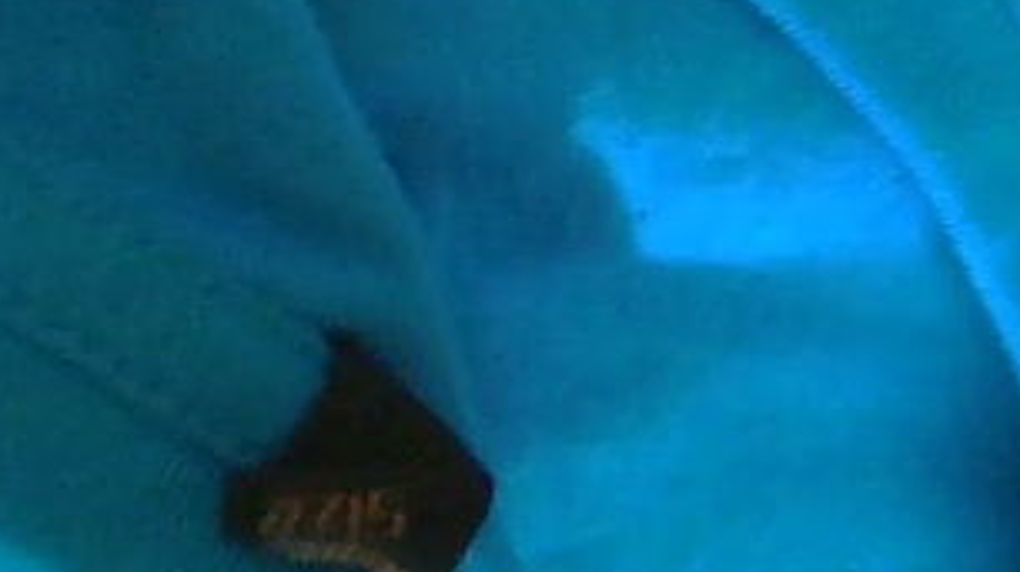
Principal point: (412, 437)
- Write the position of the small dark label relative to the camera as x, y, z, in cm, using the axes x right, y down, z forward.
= (-0.4, 0.4, 9.5)
